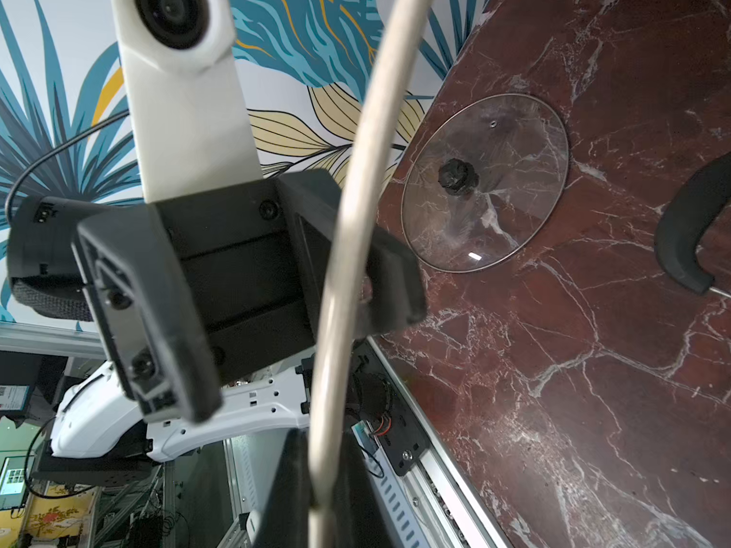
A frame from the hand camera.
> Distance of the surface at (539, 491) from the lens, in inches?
Roughly 14.1 inches.
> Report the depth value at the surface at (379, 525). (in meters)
Close to 0.064 meters.
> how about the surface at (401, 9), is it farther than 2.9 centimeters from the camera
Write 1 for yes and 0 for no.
1
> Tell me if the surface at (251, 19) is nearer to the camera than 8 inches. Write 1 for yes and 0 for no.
0
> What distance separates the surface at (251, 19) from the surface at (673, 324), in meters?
Approximately 0.584 meters.
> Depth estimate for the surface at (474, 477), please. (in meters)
0.403 meters.
